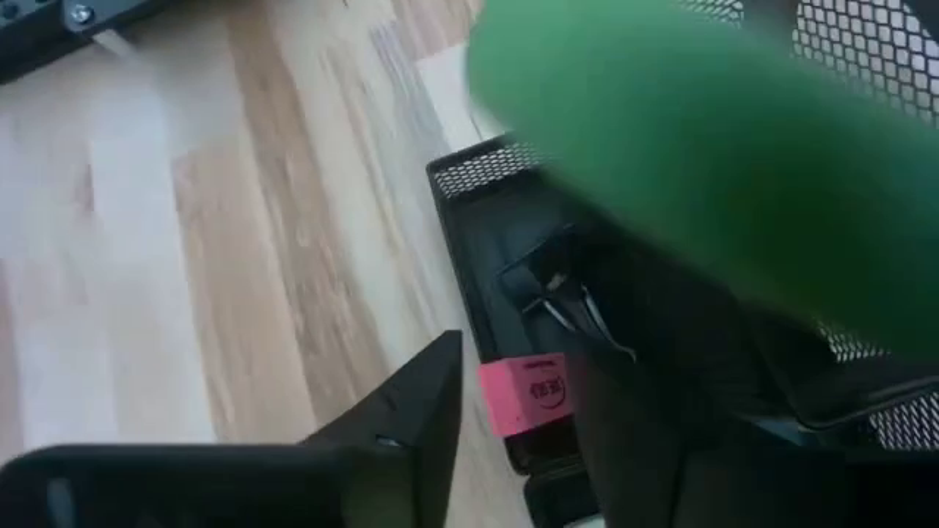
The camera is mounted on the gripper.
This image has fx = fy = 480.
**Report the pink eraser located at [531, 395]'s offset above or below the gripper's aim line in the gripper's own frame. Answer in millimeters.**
down: 28

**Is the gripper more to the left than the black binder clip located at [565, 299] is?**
Yes

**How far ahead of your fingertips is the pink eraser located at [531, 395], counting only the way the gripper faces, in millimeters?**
21

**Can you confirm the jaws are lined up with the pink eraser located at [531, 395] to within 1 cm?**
No

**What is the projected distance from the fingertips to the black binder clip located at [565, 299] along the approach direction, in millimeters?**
58

